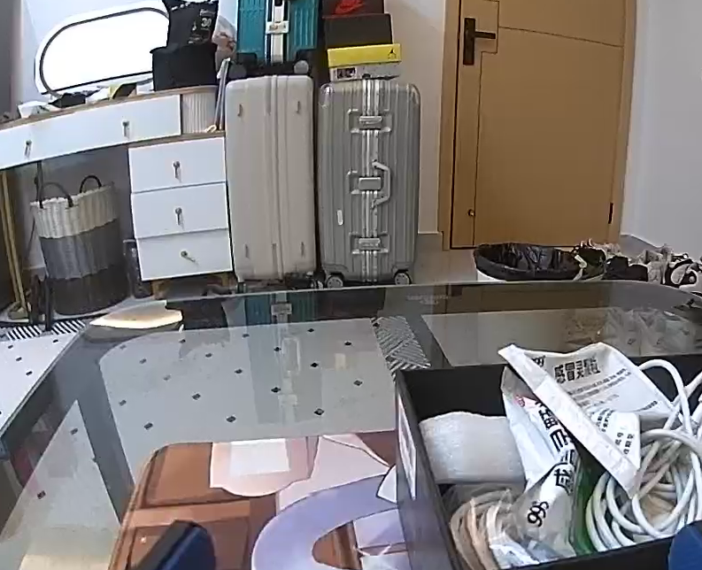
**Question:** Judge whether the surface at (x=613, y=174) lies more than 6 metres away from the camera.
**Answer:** No.

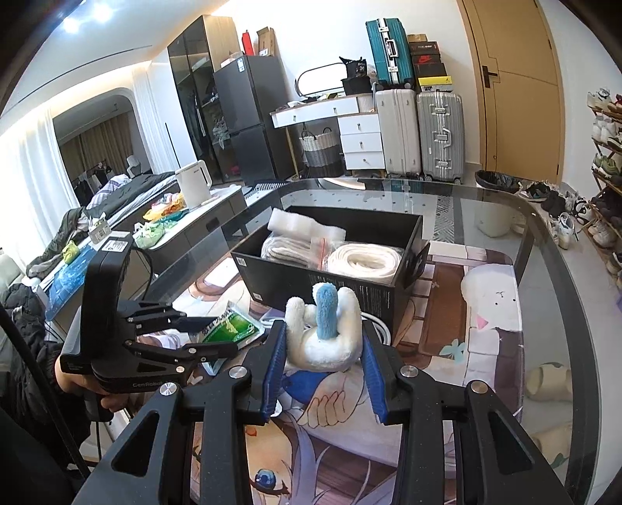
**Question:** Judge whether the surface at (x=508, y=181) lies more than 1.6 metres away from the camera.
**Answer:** No.

